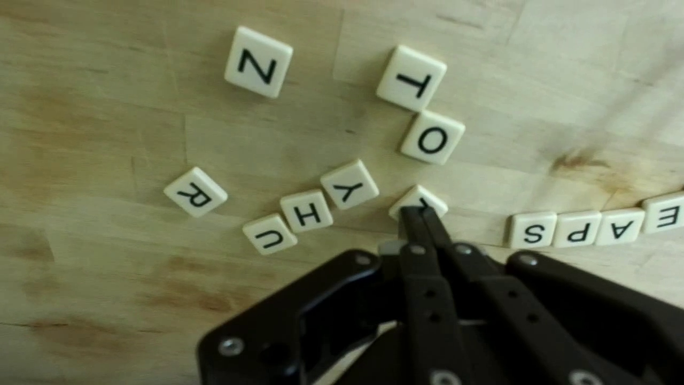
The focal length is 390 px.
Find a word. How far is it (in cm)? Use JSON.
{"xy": [589, 229], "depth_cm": 17.7}
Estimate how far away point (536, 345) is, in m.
0.077
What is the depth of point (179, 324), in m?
0.221
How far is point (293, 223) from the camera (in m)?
0.172
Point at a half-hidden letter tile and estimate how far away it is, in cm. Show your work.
Pixel: (418, 195)
Opposite edges: (394, 203), (442, 200)
Apparent size = √((442 - 394)² + (203 - 200)²) = 48 px
Actual size ≈ 2.0 cm
Distance = focal length × actual size / apparent size = 390 × 2.0 / 48 = 16.2 cm
